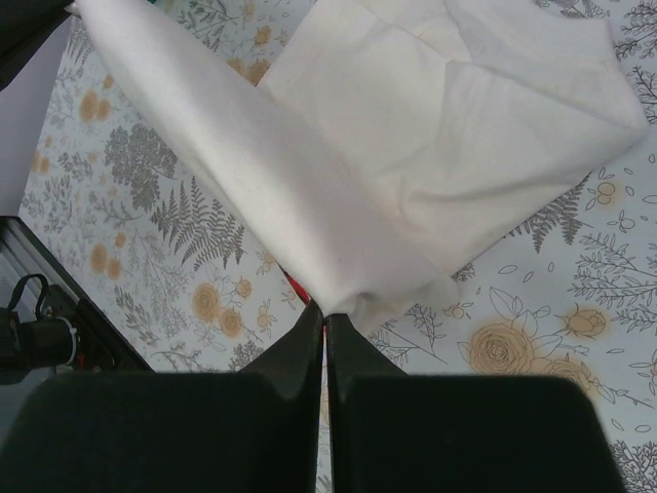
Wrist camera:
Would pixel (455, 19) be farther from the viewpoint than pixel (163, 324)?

No.

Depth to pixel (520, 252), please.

10.6 inches.

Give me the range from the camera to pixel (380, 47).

12.2 inches.

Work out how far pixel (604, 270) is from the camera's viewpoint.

9.7 inches.

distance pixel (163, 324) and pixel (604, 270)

16.7 inches.

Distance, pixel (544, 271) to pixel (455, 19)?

7.7 inches.

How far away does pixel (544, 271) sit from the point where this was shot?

10.3 inches.

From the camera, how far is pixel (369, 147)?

11.8 inches.

